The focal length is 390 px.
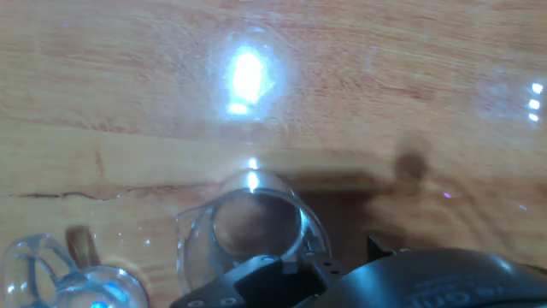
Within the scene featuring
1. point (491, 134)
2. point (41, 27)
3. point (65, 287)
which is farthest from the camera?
point (491, 134)

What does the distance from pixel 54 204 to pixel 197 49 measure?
16.8cm

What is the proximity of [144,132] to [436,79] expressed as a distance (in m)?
0.240

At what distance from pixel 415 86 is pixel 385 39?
4.6 cm

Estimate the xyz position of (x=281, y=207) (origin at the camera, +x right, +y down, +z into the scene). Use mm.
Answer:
(2, 43, 322)

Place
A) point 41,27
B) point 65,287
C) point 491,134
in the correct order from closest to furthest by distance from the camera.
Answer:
point 65,287 → point 41,27 → point 491,134

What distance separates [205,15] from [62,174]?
16.8 cm

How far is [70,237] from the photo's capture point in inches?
12.33

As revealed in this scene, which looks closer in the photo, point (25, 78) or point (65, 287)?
point (65, 287)

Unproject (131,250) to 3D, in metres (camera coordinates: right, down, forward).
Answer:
(-0.121, 0.077, 0.317)

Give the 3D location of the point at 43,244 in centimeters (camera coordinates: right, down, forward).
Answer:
(-14.7, 5.5, 24.1)

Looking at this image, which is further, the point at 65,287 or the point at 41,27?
the point at 41,27

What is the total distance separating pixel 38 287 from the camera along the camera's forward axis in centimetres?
22.7

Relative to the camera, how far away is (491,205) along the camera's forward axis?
1.093 ft

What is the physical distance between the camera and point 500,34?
0.318 meters

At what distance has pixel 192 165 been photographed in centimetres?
31.4

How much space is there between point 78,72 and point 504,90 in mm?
344

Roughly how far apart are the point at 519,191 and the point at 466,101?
0.301 feet

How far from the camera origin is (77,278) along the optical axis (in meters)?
0.275

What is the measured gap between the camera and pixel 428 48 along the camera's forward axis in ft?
1.036

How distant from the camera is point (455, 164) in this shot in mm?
327

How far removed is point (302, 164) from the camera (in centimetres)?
31.9
